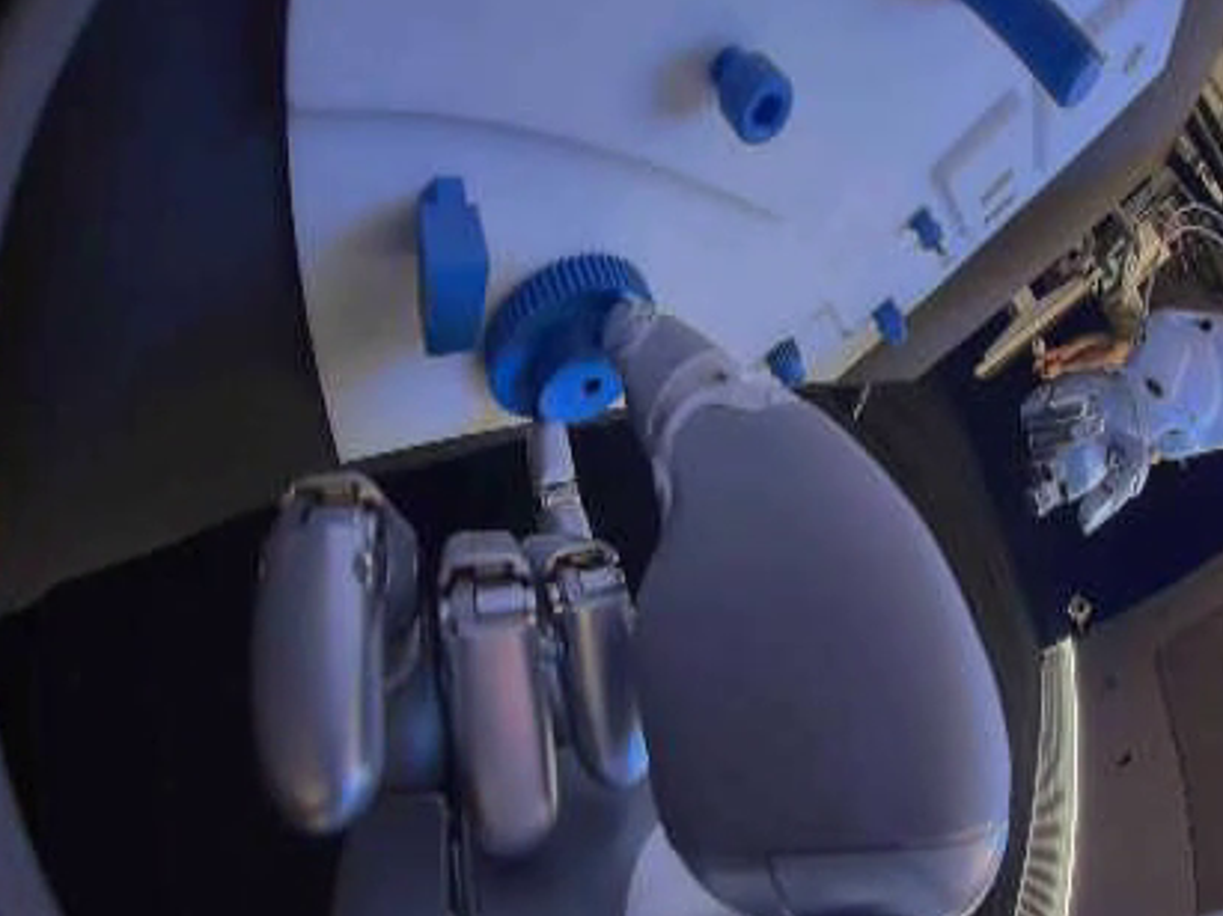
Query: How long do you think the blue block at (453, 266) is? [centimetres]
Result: close to 3.0 cm
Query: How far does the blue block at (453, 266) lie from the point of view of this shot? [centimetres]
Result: The blue block at (453, 266) sits about 6.1 cm away.
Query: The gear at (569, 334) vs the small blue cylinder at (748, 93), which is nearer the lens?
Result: Closer: the small blue cylinder
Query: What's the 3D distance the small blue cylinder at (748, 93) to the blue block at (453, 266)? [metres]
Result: It's about 0.057 m.
